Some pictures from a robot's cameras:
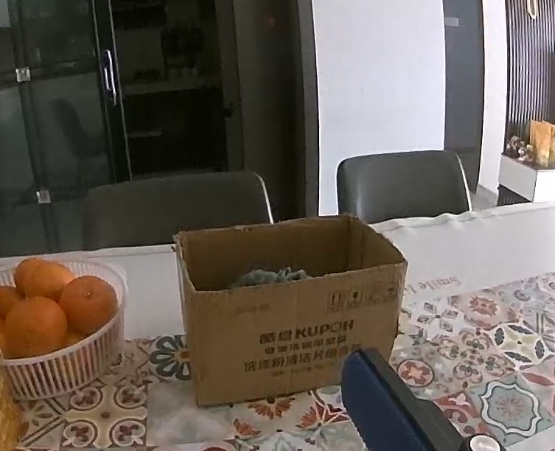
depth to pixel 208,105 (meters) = 1.8
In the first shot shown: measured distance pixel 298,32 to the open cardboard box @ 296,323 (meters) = 1.4
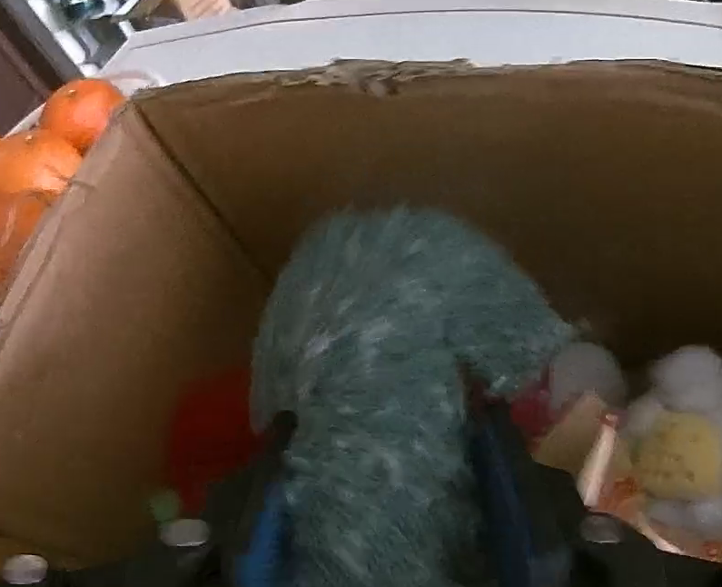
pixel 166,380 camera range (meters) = 0.2
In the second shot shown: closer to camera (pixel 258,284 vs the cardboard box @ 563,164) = cardboard box @ 563,164
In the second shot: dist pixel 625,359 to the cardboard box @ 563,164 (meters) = 0.1
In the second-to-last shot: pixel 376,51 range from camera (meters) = 1.6
